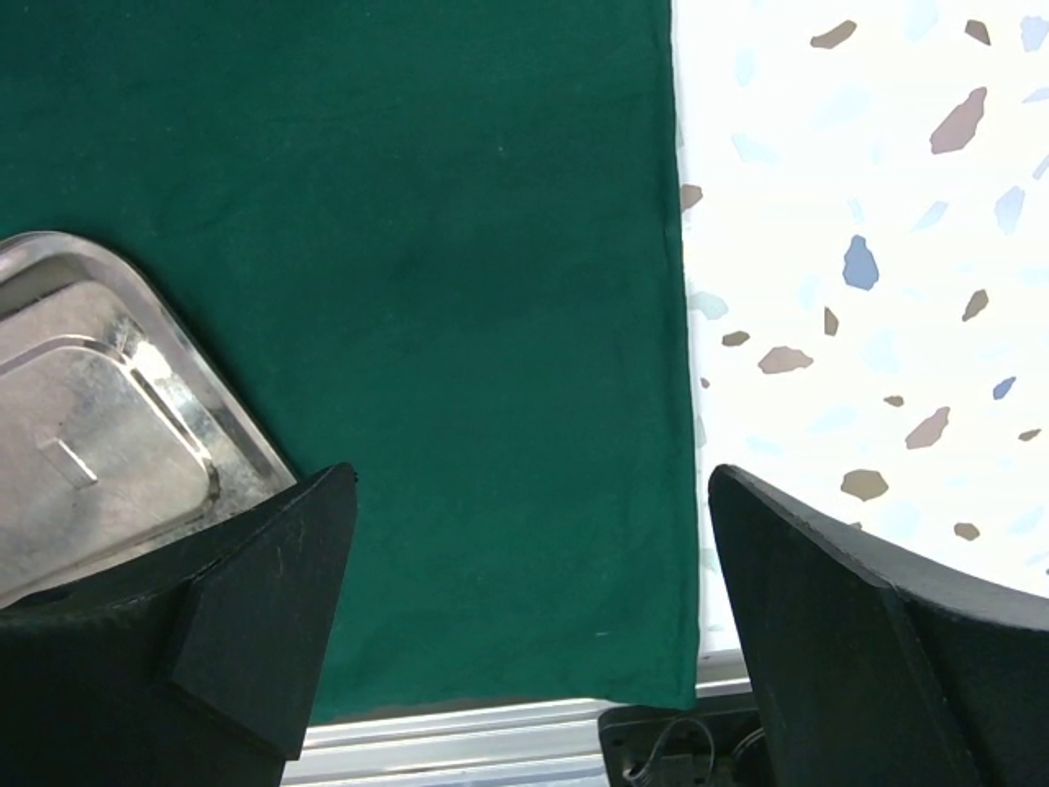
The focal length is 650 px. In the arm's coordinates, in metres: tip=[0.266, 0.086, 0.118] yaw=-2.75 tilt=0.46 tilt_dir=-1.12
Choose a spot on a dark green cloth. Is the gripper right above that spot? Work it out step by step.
Dark green cloth: pixel (399, 205)
Going straight down, the gripper lands at: (543, 334)
Offset right in the picture: about -0.051 m
Offset up in the picture: about 0.048 m
Picture right, in the arm's axes = (cos(yaw), sin(yaw)) = (cos(-2.75), sin(-2.75)) = (-0.924, -0.382)
Picture up, in the arm's axes = (-sin(yaw), cos(yaw)) = (0.382, -0.924)
Move = offset right * picture right + offset up * picture up = -0.051 * (-0.924, -0.382) + 0.048 * (0.382, -0.924) = (0.065, -0.025) m
Target = tip + move = (0.266, 0.086) + (0.065, -0.025) = (0.331, 0.061) m
Distance to move = sqrt(0.065^2 + (-0.025)^2) = 0.070 m
Lined up (within 0.02 m)? 0.070 >= 0.02, so no
